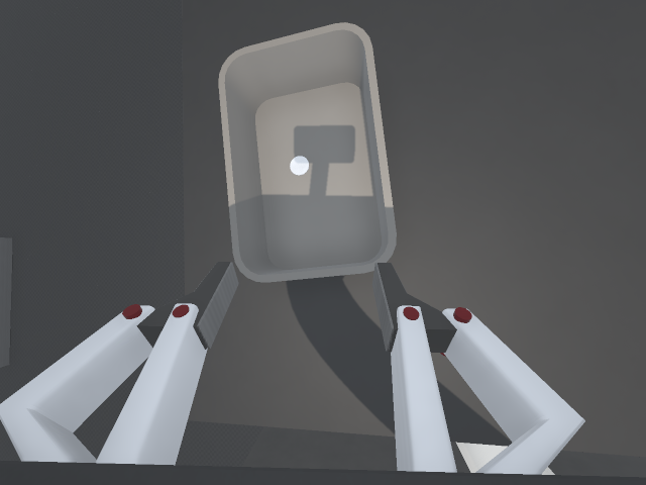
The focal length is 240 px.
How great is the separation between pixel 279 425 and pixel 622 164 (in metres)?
0.485

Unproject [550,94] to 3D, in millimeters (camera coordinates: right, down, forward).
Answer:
(252, -164, 263)

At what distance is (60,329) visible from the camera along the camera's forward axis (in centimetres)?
142.1

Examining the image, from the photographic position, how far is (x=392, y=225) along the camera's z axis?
212 mm

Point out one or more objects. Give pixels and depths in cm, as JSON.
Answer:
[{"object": "coin", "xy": [299, 165], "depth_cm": 30.1}, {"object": "bin", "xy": [320, 126], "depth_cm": 30.1}]

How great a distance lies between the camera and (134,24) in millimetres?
1431

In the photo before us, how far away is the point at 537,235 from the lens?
0.259 m

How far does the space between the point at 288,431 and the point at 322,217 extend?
0.548 metres

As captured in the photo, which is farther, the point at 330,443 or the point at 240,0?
the point at 330,443

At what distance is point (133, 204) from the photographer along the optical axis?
1.377 meters

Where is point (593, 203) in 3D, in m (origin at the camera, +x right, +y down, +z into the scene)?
(0.287, -0.041, 0.252)

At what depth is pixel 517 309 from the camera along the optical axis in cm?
25.9

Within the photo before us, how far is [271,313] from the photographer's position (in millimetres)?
303

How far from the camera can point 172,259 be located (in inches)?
52.01

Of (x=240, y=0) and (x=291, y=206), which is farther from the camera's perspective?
(x=240, y=0)

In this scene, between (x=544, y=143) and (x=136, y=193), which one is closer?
(x=544, y=143)

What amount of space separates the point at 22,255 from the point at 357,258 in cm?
227.7

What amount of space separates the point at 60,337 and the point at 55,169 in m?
1.034
